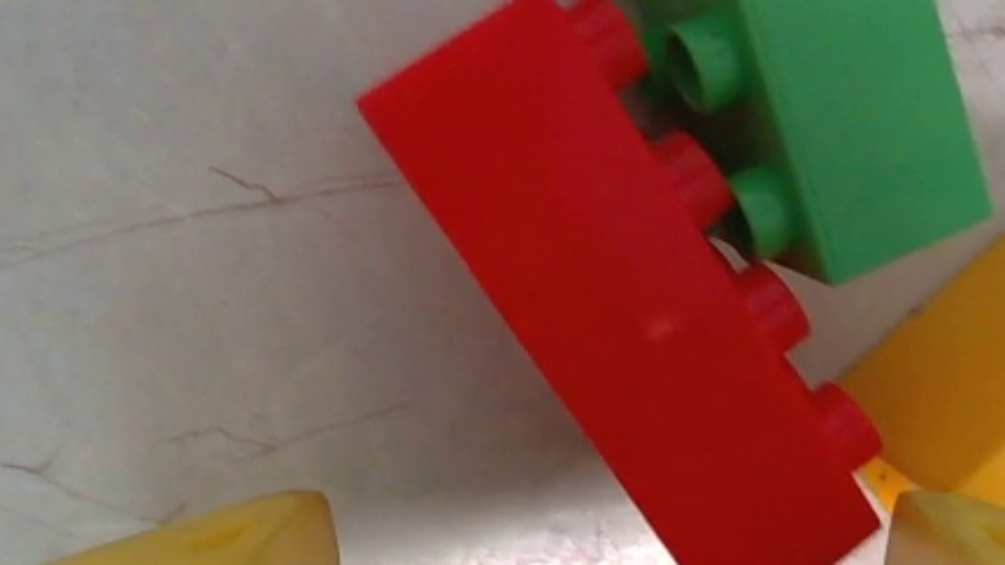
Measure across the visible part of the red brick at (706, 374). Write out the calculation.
Real size ≈ 6.2 cm
Edges: (467, 28), (836, 561)
Apparent size = √((836 - 467)² + (561 - 28)²) = 648 px
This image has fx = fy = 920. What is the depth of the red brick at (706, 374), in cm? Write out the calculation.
Depth = focal length · real size / apparent size = 920 · 6.2 / 648 = 8.8 cm
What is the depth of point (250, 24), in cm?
10.1
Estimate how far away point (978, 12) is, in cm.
12.3
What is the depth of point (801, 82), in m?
0.084
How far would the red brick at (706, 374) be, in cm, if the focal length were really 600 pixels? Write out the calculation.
Depth = focal length · real size / apparent size = 600 · 6.2 / 648 = 5.7 cm
